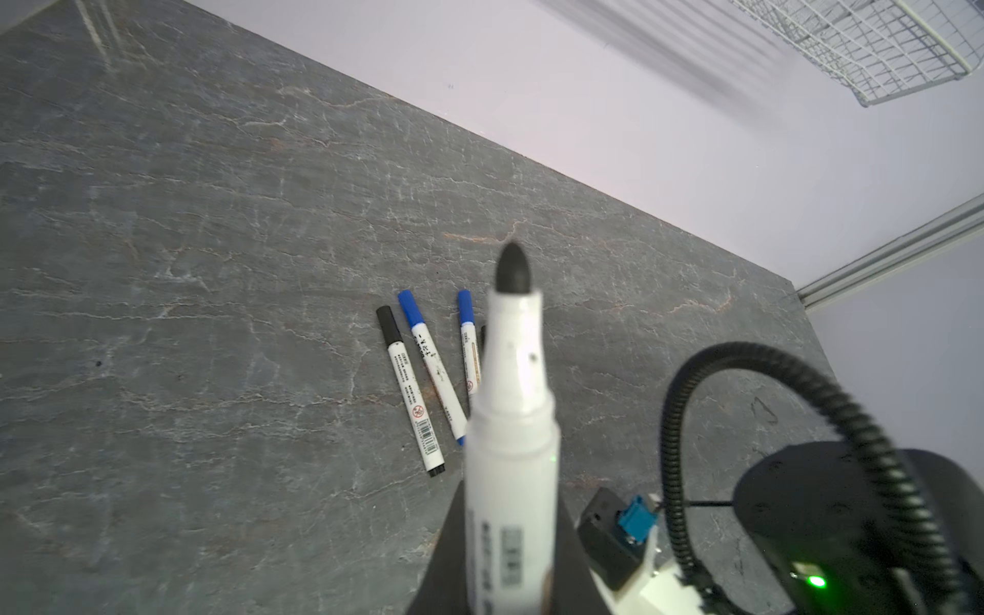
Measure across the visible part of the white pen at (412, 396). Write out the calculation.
True span: about 13.7 cm
Edges: (383, 306), (437, 474)
Span in pixels = sqrt((437 - 383)^2 + (474 - 306)^2) = 176 px
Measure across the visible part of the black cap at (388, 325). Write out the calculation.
True span: about 3.3 cm
Edges: (381, 306), (394, 342)
Span in pixels = sqrt((394 - 381)^2 + (342 - 306)^2) = 38 px
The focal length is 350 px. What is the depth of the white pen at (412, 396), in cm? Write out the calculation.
Distance from the camera = focal length * true span / span in pixels = 350 * 13.7 / 176 = 27.2 cm
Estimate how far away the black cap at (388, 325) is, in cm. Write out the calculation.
Distance from the camera = focal length * true span / span in pixels = 350 * 3.3 / 38 = 30.4 cm
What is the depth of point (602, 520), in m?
0.19
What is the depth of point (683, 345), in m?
0.46
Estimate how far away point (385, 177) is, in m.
0.39
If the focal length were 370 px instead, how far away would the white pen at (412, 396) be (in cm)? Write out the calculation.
Distance from the camera = focal length * true span / span in pixels = 370 * 13.7 / 176 = 28.8 cm
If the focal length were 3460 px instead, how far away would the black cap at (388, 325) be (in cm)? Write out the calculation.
Distance from the camera = focal length * true span / span in pixels = 3460 * 3.3 / 38 = 300.5 cm
